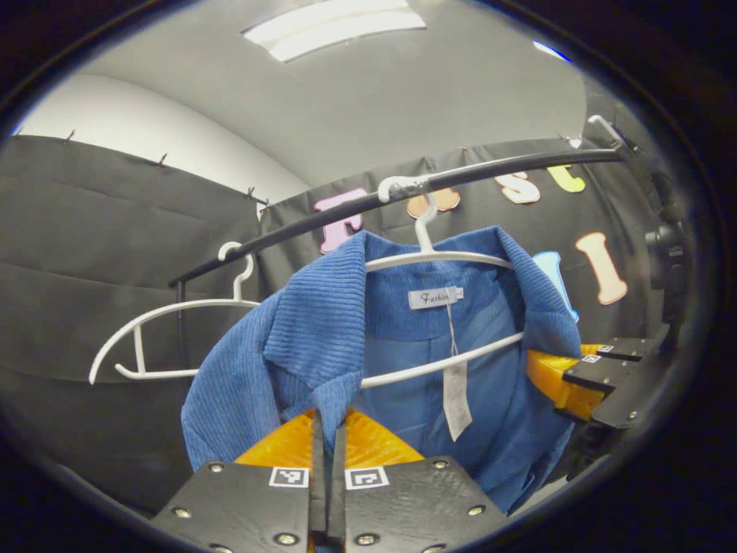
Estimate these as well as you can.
Q1. Farther one, the dark rail at [490, 165] or the blue corduroy jacket at [313, 330]?
A1. the dark rail

Q2. Farther one, pixel [496, 342] or pixel [275, 250]?
A2. pixel [275, 250]

Q3. Farther one, pixel [359, 133] or pixel [151, 214]?
A3. pixel [359, 133]

Q4. Farther one, pixel [219, 217] or pixel [511, 357]?
A4. pixel [219, 217]

